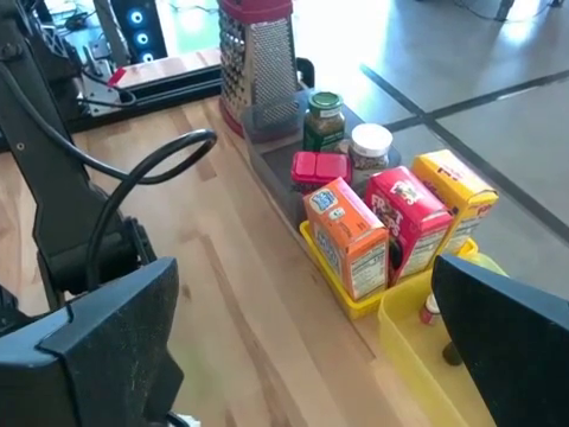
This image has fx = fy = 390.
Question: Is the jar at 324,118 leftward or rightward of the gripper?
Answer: Looks like right.

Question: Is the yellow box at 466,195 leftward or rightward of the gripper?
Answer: Looks like right.

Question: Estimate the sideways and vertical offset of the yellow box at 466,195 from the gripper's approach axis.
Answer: The gripper should go 15cm right and 5cm down.

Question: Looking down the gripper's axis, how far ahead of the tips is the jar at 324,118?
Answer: 40cm along the approach axis.

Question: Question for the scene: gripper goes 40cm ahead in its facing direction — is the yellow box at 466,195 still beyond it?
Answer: no

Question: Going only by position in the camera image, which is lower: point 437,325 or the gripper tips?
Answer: In the camera image, point 437,325 appears lower than the gripper tips.

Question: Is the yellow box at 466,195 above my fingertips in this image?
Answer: Yes.

